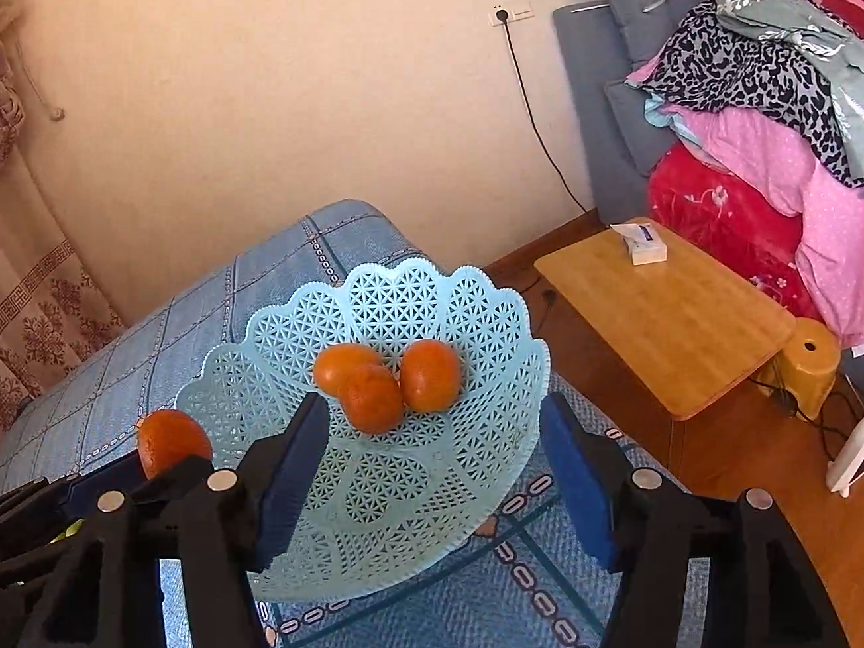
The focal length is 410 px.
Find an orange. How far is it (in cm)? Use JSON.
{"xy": [429, 376], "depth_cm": 21.0}
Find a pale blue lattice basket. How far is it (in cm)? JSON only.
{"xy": [393, 501], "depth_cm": 18.5}
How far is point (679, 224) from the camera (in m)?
1.06
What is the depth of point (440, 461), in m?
0.20
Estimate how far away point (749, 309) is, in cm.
66.4
